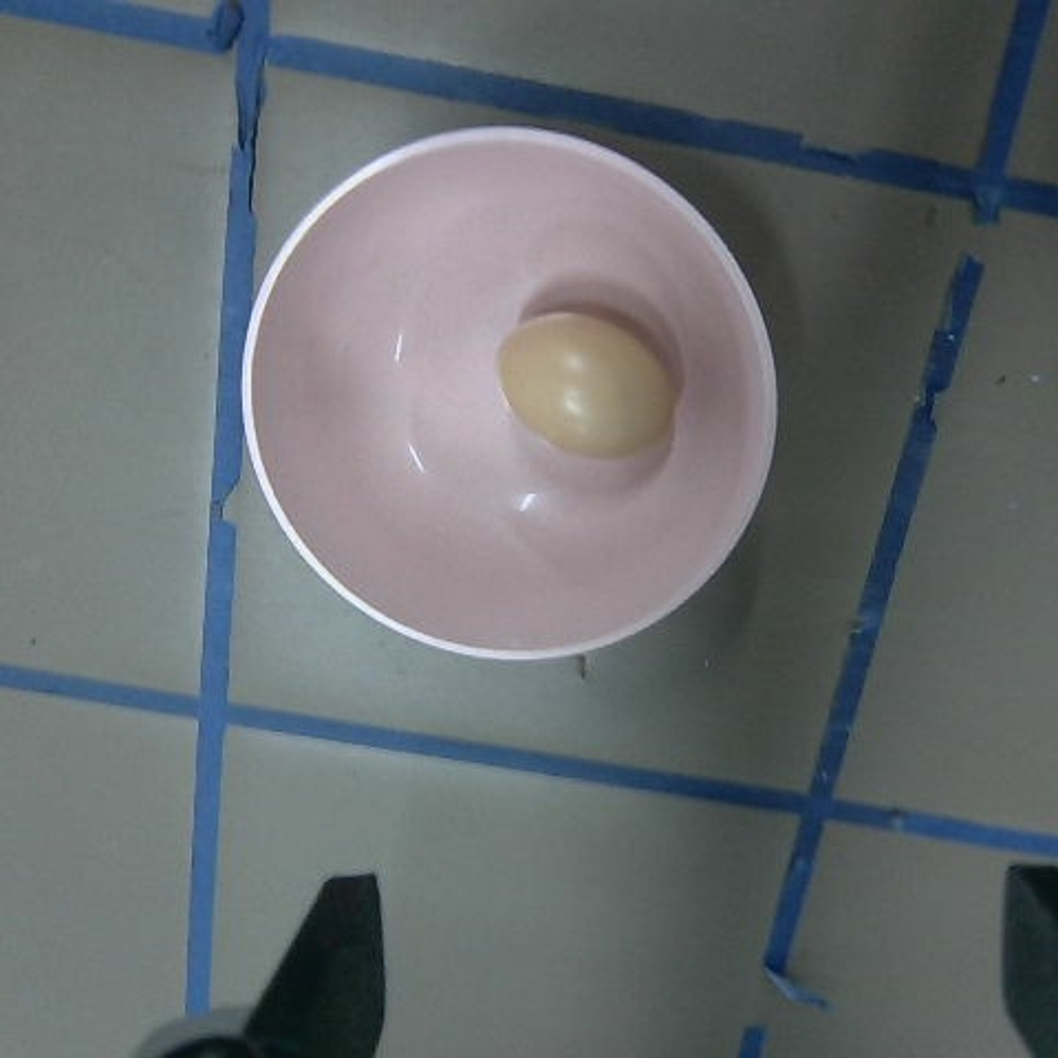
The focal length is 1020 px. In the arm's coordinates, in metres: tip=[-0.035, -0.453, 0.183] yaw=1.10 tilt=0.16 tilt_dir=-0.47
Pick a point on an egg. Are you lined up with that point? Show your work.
Egg: at (587, 386)
Going straight down, the gripper lands at: (646, 573)
Error right in the image ≈ -0.017 m
Error up in the image ≈ 0.057 m
Image right, in the arm's axes = (cos(yaw), sin(yaw)) = (cos(1.10), sin(1.10)) = (0.454, 0.891)
Image up, in the arm's axes = (-sin(yaw), cos(yaw)) = (-0.891, 0.454)
Move = error right × image right + error up × image up = -0.017 × (0.454, 0.891) + 0.057 × (-0.891, 0.454) = (-0.059, 0.011) m
Target = tip + move = (-0.035, -0.453) + (-0.059, 0.011) = (-0.094, -0.442) m
Distance to move = √((-0.059)² + 0.011²) = 0.060 m
Lined up (within 0.02 m)? 0.060 ≥ 0.02, so no
